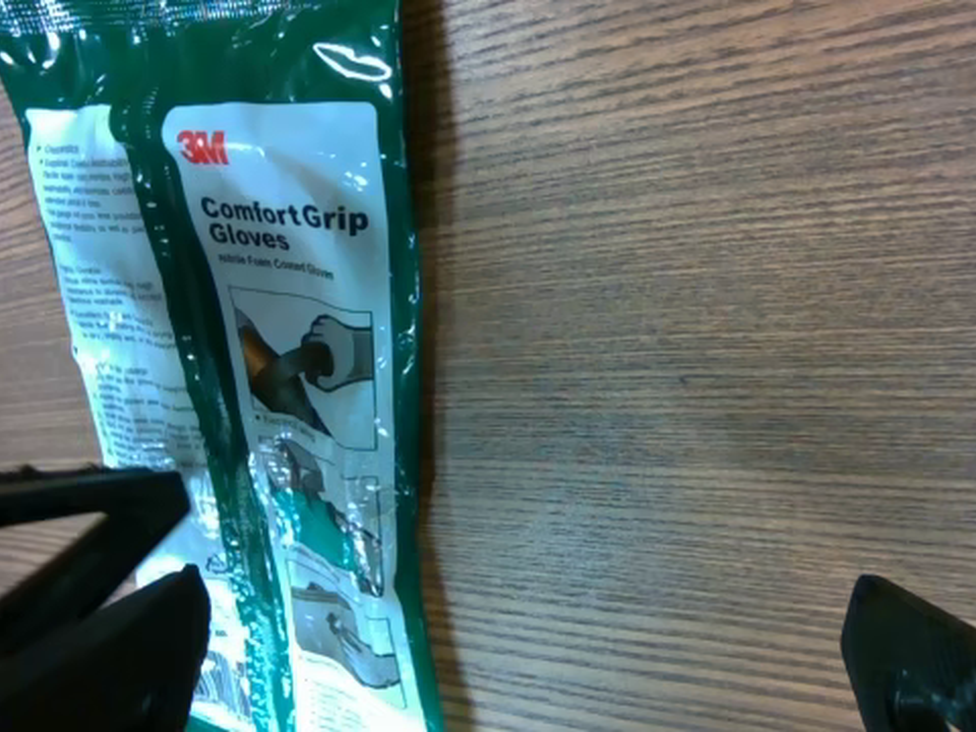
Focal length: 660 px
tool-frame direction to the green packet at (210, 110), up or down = up
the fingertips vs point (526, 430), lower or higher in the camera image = lower
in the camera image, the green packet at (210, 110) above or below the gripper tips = above
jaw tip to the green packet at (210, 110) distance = 13.9 cm
